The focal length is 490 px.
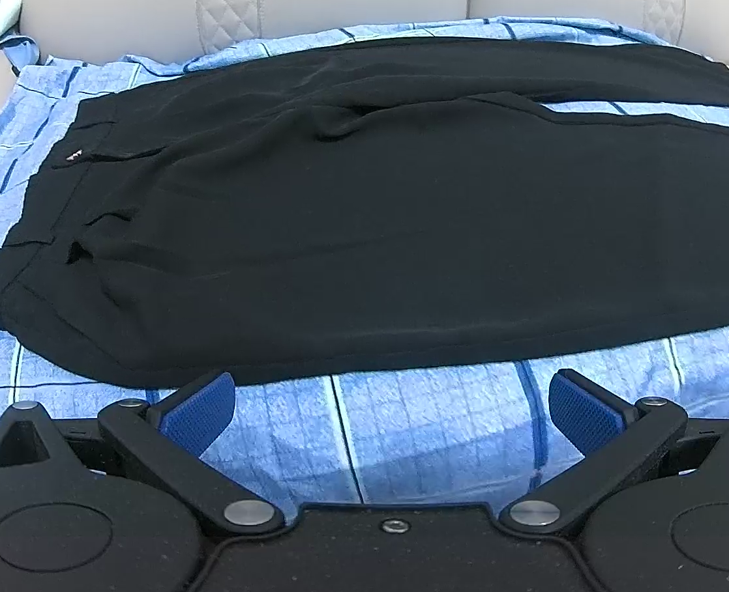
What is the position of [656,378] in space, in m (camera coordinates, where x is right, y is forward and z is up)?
(0.180, 0.259, -0.056)

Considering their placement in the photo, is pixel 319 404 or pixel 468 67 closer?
pixel 319 404

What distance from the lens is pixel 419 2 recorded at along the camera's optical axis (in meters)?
0.573

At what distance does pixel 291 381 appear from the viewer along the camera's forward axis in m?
0.255

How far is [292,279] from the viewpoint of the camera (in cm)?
27.8

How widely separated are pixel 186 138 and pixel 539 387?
1.009 feet

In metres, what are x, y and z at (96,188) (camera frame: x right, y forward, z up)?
(-0.210, 0.329, 0.079)

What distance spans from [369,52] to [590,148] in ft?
0.892

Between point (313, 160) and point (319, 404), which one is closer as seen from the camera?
point (319, 404)

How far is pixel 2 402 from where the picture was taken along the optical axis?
233mm

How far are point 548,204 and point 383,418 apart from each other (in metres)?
0.186

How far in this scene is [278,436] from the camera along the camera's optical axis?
0.243 m

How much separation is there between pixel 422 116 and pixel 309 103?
0.300 feet

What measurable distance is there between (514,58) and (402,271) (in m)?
0.347

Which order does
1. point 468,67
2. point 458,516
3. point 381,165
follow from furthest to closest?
point 468,67, point 381,165, point 458,516

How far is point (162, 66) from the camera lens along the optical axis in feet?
1.829

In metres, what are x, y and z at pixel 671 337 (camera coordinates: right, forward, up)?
(0.197, 0.267, -0.031)

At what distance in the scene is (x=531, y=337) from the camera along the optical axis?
10.30 inches

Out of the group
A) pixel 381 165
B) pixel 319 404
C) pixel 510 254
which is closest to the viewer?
pixel 319 404

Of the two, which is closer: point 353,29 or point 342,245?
point 342,245

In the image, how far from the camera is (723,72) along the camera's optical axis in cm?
50.5

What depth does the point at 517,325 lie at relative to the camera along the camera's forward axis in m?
0.264

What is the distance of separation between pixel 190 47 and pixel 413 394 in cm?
55.9
